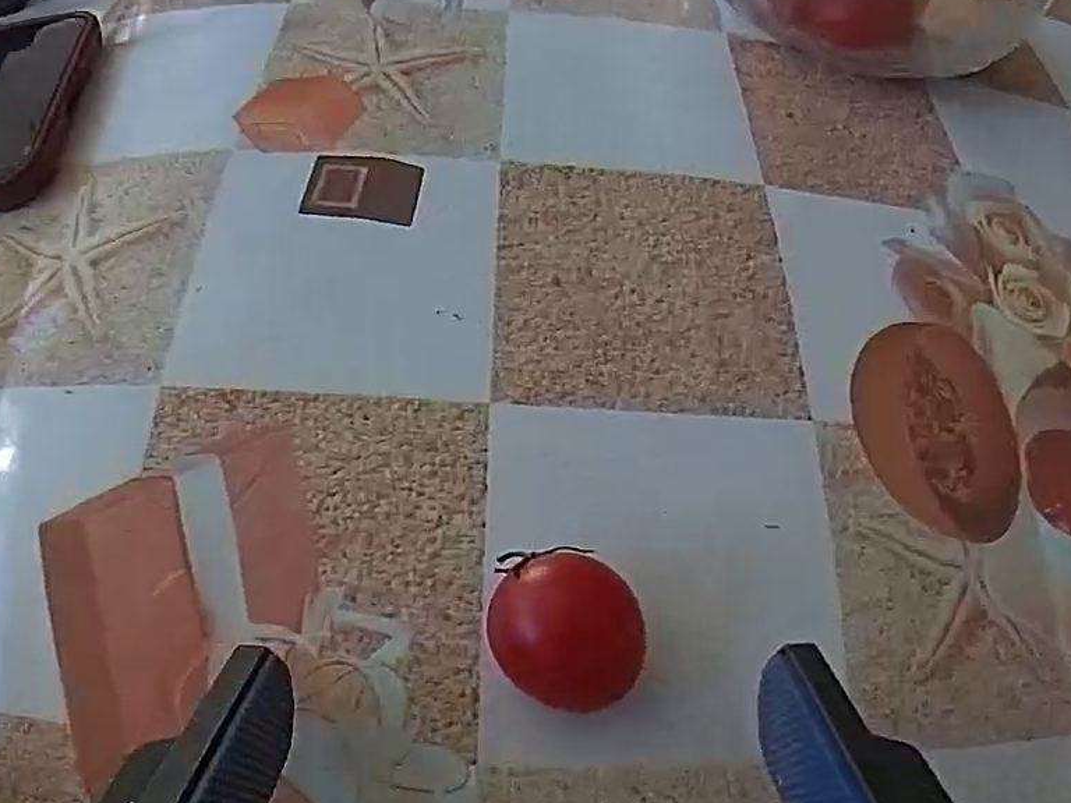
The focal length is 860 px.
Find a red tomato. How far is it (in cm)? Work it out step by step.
Pixel: (562, 626)
Edge pixels: (565, 548), (565, 710)
Apparent size = 710 - 548 = 162 px
Physical size ≈ 2.4 cm
Depth = focal length × physical size / apparent size = 860 × 2.4 / 162 = 12.7 cm
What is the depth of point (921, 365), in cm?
17.2
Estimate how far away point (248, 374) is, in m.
0.157
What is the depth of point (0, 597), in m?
0.133
